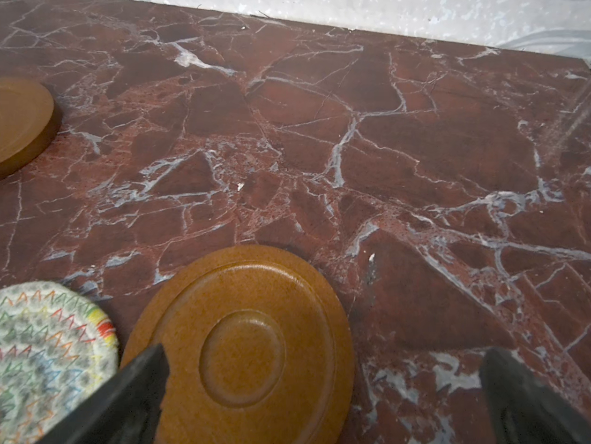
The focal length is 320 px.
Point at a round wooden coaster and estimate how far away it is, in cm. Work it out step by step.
Position in the image: (244, 319)
Endpoints: (124, 352), (353, 352)
Apparent size = 353 - 124 = 229 px
True size: about 10.8 cm
Depth = focal length * true size / apparent size = 320 * 10.8 / 229 = 15.1 cm
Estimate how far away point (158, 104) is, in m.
0.28
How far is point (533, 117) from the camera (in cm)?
29.8
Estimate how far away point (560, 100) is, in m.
0.32
